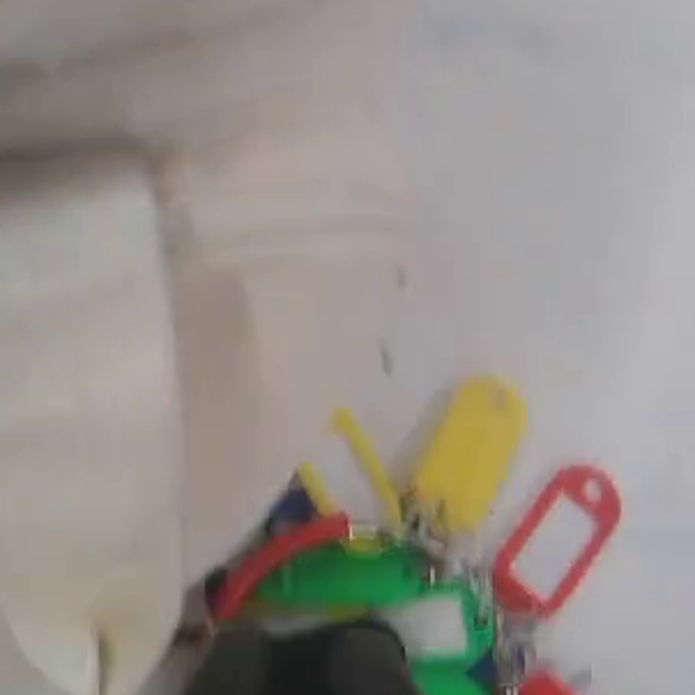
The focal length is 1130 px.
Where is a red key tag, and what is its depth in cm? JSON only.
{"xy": [560, 537], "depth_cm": 33.8}
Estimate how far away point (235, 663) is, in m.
0.10
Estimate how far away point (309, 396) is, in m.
0.24
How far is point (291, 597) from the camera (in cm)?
30.8
